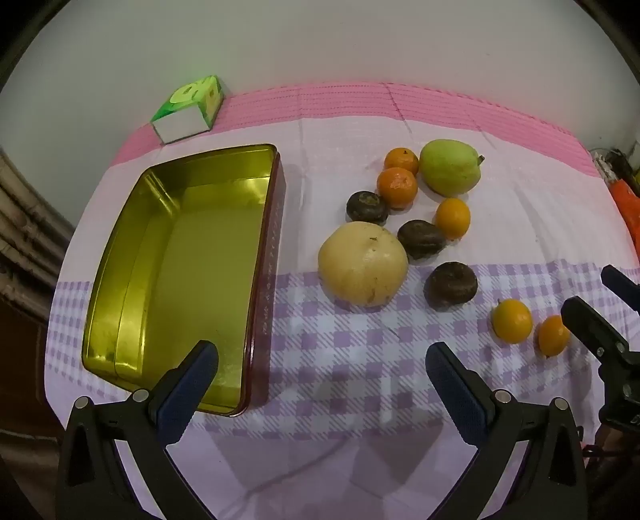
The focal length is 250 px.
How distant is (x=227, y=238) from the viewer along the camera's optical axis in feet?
0.744

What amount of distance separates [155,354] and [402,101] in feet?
1.602

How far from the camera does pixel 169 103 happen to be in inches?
11.05

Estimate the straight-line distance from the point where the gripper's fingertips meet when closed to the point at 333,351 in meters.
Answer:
0.056

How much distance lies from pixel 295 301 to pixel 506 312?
0.175 m

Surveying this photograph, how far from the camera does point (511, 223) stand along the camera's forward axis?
22.0cm

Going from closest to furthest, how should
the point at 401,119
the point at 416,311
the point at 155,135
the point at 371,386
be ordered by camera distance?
the point at 371,386
the point at 416,311
the point at 401,119
the point at 155,135

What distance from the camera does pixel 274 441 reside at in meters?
0.151

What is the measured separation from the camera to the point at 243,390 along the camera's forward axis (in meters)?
0.124

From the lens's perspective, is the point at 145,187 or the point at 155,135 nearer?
the point at 145,187

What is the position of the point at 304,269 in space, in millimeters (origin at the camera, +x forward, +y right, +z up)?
(209, -14, 1)

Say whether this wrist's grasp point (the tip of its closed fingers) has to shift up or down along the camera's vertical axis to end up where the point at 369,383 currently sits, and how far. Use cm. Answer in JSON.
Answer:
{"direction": "down", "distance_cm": 4.9}

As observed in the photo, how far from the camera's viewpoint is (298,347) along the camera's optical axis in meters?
0.182

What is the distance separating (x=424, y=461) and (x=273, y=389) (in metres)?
0.134

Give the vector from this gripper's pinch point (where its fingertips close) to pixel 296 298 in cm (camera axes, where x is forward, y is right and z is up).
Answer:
(6.7, -2.0, 1.2)

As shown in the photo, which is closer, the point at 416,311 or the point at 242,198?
the point at 416,311

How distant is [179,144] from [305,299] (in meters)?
0.335

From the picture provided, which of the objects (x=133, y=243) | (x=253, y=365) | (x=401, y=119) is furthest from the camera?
(x=401, y=119)

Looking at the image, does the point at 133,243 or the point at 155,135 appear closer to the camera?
the point at 133,243

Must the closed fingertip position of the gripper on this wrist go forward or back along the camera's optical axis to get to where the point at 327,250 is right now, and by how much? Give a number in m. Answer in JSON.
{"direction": "forward", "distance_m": 0.042}

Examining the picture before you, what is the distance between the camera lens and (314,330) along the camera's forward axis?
186 millimetres

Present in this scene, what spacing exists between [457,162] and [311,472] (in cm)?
28.8

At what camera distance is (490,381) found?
6.15 inches

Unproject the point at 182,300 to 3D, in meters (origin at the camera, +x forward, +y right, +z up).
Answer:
(0.202, -0.128, -0.028)

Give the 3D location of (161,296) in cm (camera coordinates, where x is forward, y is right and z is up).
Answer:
(20.4, -15.6, -2.6)

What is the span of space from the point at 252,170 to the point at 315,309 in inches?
6.45

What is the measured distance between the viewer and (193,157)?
220 mm
